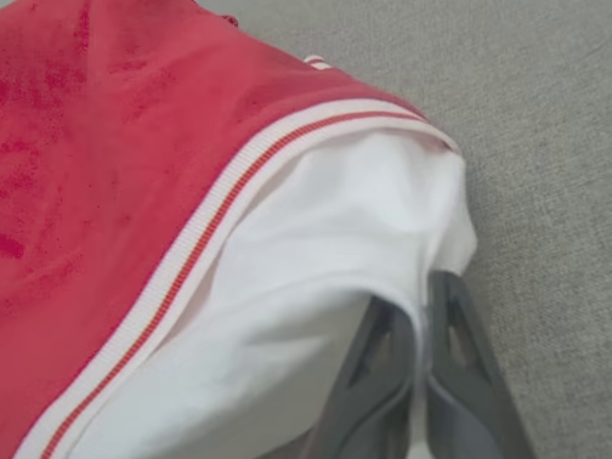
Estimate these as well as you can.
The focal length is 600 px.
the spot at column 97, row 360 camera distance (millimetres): 149
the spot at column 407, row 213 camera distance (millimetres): 122
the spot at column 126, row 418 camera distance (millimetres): 132
